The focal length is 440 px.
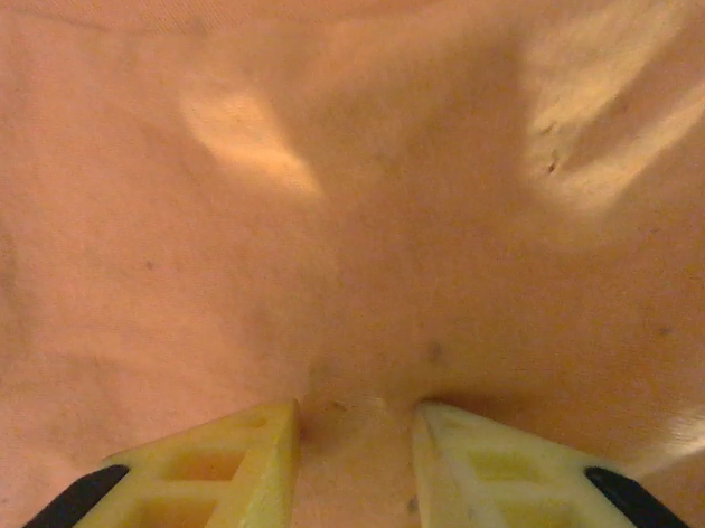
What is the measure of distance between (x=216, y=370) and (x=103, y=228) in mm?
41

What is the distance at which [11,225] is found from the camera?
104mm

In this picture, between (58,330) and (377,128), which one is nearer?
(377,128)

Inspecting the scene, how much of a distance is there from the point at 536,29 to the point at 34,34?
9.8cm

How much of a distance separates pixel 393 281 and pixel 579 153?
40mm

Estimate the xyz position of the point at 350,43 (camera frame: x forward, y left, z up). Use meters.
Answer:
(0.077, 0.000, 0.039)

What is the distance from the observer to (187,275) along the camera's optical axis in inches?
3.83

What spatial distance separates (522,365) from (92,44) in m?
0.11

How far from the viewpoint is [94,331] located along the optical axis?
107 millimetres

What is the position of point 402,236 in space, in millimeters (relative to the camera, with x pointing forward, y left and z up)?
(85, -10, 5)

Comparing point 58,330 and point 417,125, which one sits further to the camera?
point 58,330

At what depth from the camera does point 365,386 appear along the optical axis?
0.10 m

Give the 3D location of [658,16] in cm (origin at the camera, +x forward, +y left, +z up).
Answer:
(6.7, -4.7, 3.8)

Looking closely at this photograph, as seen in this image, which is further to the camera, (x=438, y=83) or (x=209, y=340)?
(x=209, y=340)

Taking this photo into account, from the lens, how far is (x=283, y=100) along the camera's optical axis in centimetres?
8.3

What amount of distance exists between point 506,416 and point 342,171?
0.06 meters

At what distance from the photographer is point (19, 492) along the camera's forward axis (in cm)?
12.9

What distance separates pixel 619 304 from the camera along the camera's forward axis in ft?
0.26

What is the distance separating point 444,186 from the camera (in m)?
0.08

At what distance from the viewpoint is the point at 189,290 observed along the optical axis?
0.322ft

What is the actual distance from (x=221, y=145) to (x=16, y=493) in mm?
125
